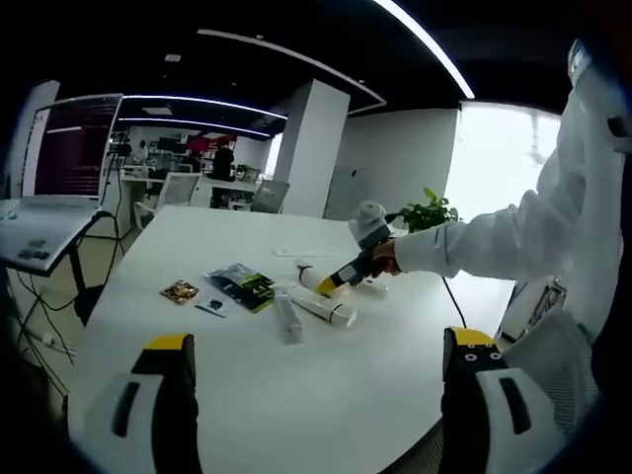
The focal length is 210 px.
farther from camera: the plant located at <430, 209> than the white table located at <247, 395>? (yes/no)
yes
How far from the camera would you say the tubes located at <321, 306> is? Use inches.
Around 14.4 in.
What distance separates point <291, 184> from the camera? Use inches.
The depth is 117.4 in.
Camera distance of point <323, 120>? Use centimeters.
About 284.7 cm from the camera.
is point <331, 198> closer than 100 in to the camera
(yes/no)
no
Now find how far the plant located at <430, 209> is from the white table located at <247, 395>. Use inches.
My estimate is 45.3 in.
